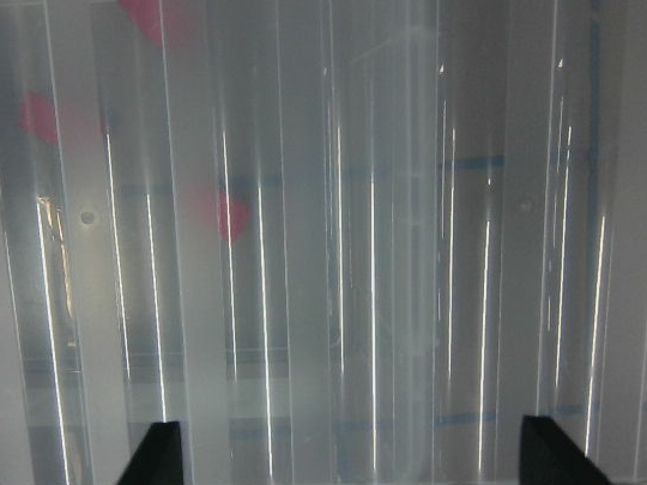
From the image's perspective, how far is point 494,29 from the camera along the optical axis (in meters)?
0.463

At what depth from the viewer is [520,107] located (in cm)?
47.7

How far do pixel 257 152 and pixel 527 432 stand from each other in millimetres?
367

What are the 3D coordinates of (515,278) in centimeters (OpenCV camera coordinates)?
(17.4, 3.2, 50.7)

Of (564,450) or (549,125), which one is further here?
(549,125)

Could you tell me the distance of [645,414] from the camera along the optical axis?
1.764ft

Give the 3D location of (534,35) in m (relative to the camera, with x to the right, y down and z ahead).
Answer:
(0.178, -0.175, 0.465)

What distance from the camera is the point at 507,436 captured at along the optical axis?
53.7cm

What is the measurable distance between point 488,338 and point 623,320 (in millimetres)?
126

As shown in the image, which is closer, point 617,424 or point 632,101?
point 632,101

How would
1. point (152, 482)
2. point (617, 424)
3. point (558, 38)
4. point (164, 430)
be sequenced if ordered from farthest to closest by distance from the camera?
1. point (617, 424)
2. point (558, 38)
3. point (164, 430)
4. point (152, 482)

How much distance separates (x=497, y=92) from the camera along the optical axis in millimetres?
474

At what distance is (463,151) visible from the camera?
483mm

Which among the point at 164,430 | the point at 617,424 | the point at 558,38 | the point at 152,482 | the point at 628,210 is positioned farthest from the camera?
the point at 617,424

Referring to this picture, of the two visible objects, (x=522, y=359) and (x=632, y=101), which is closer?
(x=632, y=101)

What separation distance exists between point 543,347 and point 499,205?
0.142 metres

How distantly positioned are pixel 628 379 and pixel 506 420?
121 mm

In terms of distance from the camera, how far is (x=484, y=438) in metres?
0.537

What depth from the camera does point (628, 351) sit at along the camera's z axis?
0.524 meters

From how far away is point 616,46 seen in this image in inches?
18.46

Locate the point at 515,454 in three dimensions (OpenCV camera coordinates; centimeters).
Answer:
(18.5, 20.4, 54.1)

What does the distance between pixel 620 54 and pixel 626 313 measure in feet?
0.759

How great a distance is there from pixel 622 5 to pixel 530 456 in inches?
17.88
